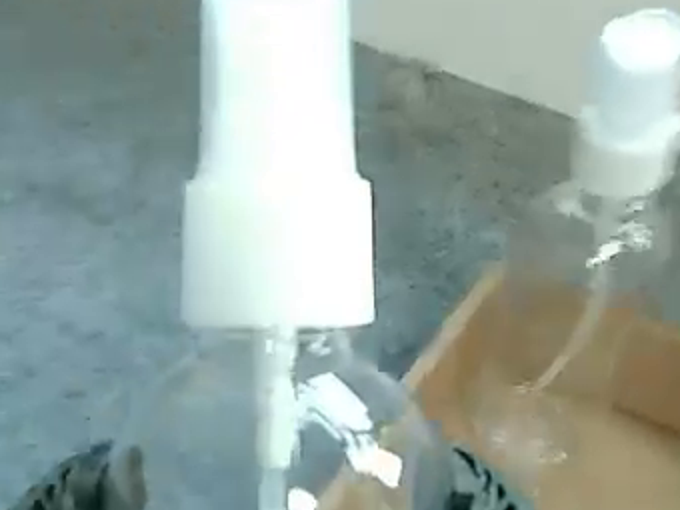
The range from the camera to the surface at column 399, row 81 is 48cm.
Comparing how far the surface at column 125, row 127 and the surface at column 539, row 313 are from the camera, the nearer is the surface at column 539, row 313.
The camera is separated from the surface at column 587, row 229 by 24cm.
The camera sees the surface at column 133, row 453 at a depth of 11cm.
The straight-line distance between the surface at column 587, row 229 and the surface at column 133, row 453 is 16cm.
